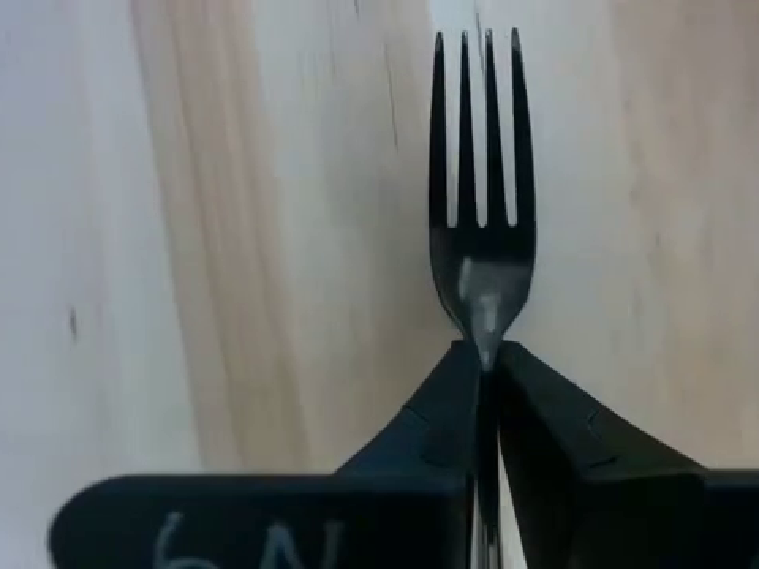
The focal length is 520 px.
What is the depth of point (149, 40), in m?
0.13
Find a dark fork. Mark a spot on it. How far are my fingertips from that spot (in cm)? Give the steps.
Where the fingertips would meet: pixel (495, 371), depth ≈ 10.9 cm
Dark fork: pixel (479, 255), depth ≈ 10.9 cm
Ahead = object depth - fingertip depth = 10.9 - 10.9 = 0.0 cm
Right of the fingertips ≈ -0.3 cm
Down from the fingertips ≈ -2.4 cm
Total distance = sqrt(ahead^2 + right^2 + down^2) = sqrt(0.0^2 + (-0.3)^2 + (-2.4)^2) = 2.4 cm
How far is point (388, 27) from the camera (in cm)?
12.5
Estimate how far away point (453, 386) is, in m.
0.08
